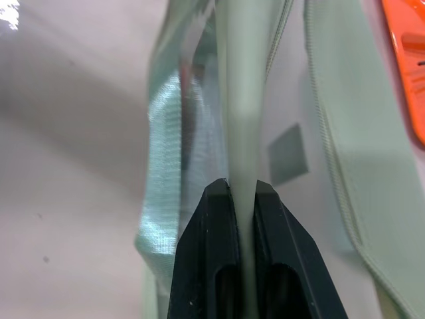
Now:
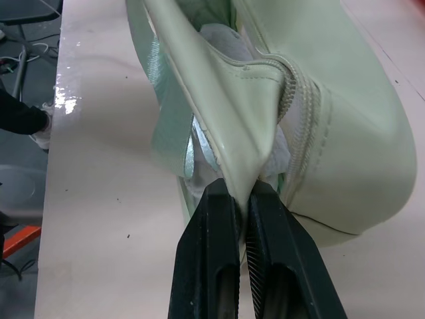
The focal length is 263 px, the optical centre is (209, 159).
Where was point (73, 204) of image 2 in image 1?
out of view
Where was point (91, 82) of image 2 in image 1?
[29, 61]
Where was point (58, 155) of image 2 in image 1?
out of view
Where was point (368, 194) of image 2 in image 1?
out of view
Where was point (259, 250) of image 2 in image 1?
on the gripper
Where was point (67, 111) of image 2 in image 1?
out of view
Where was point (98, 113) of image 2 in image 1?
[32, 107]
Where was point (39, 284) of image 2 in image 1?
out of view
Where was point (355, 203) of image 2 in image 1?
out of view
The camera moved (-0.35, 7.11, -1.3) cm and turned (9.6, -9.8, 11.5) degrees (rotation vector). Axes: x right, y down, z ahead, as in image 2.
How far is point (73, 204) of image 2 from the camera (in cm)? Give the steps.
Match in image 1: out of view, so can't triangulate
Depth ~ 22.5 cm
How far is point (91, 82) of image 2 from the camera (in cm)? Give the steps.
Match in image 1: (29, 61)
Lens distortion: small
Without the rotation = (29, 61) rotated by (-9.6, 9.8, -11.5) degrees = (84, 144)
Disparity in y = 144 - 82 = 62 px
Pixels from centre = 144 - 159 = -15 px
Depth = (focal length * move down - pixels from centre * move ahead) / disparity = (263 * 7.11 - (-15) * (-1.3)) / 62 = (1869.93 - 19.5) / 62 = 1850.43 / 62 = 29.8 cm
